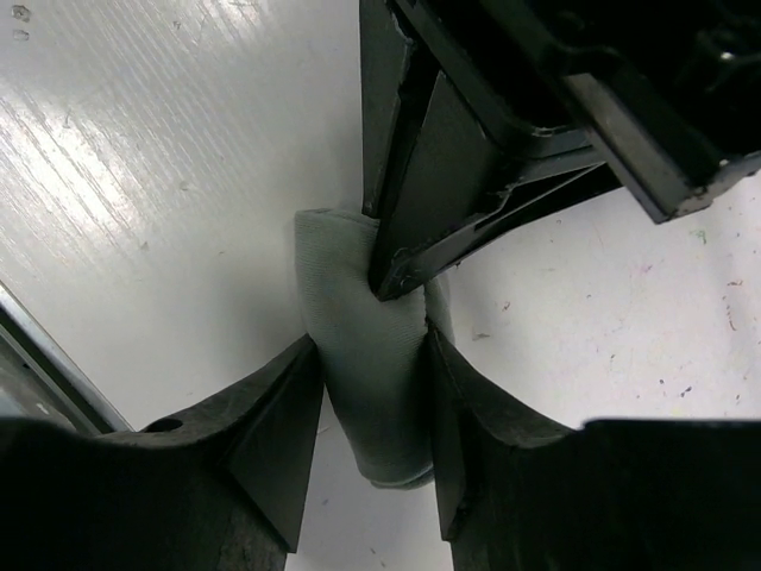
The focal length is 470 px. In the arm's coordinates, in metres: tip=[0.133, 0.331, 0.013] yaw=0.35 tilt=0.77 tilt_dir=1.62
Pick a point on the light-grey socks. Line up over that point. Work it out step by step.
Light-grey socks: pixel (364, 344)
Spot straight below the gripper: (373, 340)
Error right in the picture: about -0.005 m
Error up in the picture: about 0.003 m
Picture right, in the arm's axes = (cos(yaw), sin(yaw)) = (cos(0.35), sin(0.35)) = (0.939, 0.343)
Picture up, in the arm's axes = (-sin(yaw), cos(yaw)) = (-0.343, 0.939)
Move = error right * picture right + error up * picture up = -0.005 * (0.939, 0.343) + 0.003 * (-0.343, 0.939) = (-0.006, 0.001) m
Target = tip + move = (0.133, 0.331) + (-0.006, 0.001) = (0.127, 0.332) m
Length of the move = sqrt((-0.006)^2 + 0.001^2) = 0.006 m
Lined up before the move (within 0.02 m)? 0.006 < 0.02, so yes
